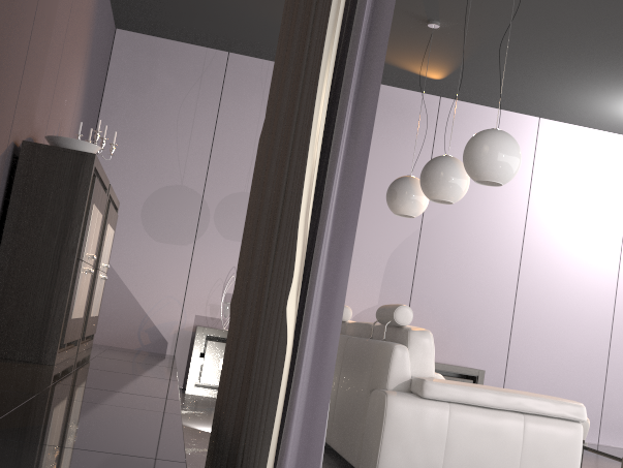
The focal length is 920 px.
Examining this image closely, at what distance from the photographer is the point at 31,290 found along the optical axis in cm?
460

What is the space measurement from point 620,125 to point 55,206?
5.72m

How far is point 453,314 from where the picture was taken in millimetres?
8367

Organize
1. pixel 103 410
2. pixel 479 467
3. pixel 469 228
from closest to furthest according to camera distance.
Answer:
pixel 103 410, pixel 479 467, pixel 469 228

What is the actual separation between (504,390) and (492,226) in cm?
458

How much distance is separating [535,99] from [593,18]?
83.1 inches

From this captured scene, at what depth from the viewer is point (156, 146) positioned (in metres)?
8.09

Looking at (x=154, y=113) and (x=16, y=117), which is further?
(x=154, y=113)

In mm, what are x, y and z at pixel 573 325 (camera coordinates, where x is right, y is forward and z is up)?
(2477, 8535, -868)

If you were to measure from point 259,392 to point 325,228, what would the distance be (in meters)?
0.47

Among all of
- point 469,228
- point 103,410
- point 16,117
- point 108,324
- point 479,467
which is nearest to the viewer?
point 103,410

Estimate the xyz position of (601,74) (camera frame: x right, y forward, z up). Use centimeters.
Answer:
(230, 711, 126)

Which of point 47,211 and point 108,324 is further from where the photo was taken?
point 108,324

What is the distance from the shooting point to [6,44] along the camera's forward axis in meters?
4.09

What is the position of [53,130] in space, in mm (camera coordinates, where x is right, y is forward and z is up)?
(-1604, 5782, 644)

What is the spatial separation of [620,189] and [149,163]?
4.46 meters

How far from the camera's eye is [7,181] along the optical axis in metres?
4.67

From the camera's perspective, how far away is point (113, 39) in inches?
319

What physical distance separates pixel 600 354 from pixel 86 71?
5.28 m

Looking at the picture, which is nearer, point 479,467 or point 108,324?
point 479,467

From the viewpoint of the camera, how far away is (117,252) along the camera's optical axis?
7968 millimetres

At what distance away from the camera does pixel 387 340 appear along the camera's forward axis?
15.1ft

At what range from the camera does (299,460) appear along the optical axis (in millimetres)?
2366
